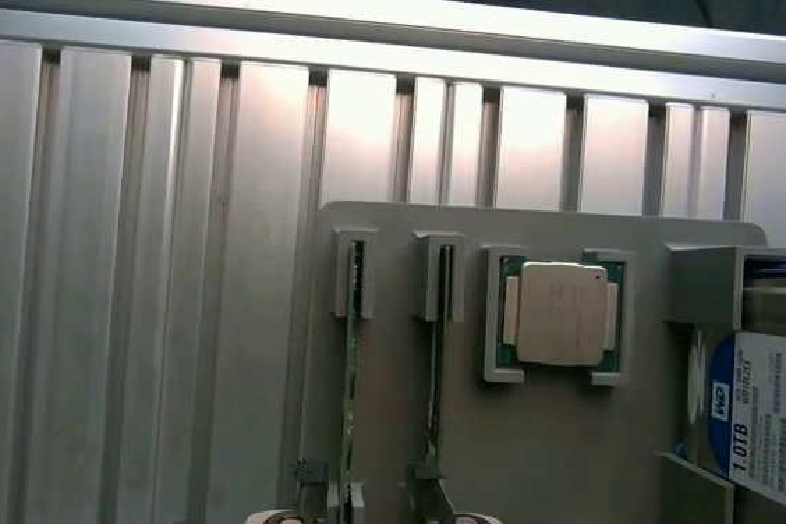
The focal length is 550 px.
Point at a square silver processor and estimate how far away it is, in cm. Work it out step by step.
Pixel: (562, 296)
Edges: (558, 363), (565, 263)
Span in the image = sqrt((565 - 558)^2 + (363 - 263)^2) = 100 px
True span ≈ 4.2 cm
Depth = focal length * true span / span in the image = 550 * 4.2 / 100 = 23.1 cm
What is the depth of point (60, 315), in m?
0.239
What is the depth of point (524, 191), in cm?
25.1
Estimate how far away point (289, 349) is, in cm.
24.4
